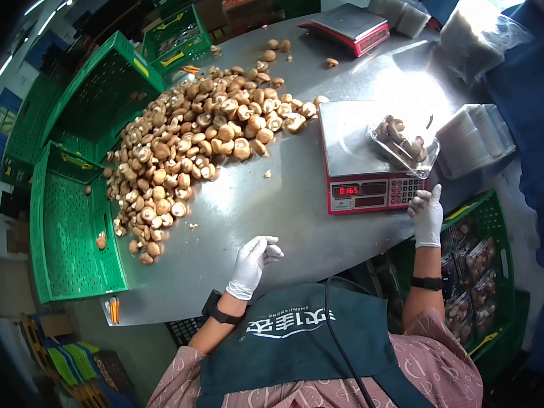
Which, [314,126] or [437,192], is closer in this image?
[437,192]

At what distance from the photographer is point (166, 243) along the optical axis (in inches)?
26.17

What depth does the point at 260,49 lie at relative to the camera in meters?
0.741

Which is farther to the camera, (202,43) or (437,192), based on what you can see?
(202,43)

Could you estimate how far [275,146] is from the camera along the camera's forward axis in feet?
2.086

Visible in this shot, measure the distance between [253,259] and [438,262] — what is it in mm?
412

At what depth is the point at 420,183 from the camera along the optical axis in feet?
1.556

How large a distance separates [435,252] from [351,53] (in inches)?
29.80

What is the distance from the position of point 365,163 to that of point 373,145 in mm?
51

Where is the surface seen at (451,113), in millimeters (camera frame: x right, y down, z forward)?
(722, -364, 550)

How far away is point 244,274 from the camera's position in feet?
1.395

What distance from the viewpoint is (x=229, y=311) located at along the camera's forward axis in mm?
397

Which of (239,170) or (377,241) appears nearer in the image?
(377,241)

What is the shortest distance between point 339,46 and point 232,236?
82.5cm

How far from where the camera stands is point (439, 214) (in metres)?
0.359

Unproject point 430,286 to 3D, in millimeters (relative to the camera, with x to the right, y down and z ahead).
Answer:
(328, 178, 320)

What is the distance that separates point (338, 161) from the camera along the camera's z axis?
1.584 ft

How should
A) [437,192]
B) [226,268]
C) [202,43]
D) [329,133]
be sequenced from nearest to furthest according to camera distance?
[437,192]
[329,133]
[226,268]
[202,43]

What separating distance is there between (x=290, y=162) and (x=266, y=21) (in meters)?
1.962

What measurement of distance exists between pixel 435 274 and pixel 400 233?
21.3 centimetres

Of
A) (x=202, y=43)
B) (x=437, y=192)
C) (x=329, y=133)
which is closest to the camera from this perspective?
(x=437, y=192)

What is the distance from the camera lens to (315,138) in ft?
1.997

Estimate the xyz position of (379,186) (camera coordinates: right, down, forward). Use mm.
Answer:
(281, -44, 496)
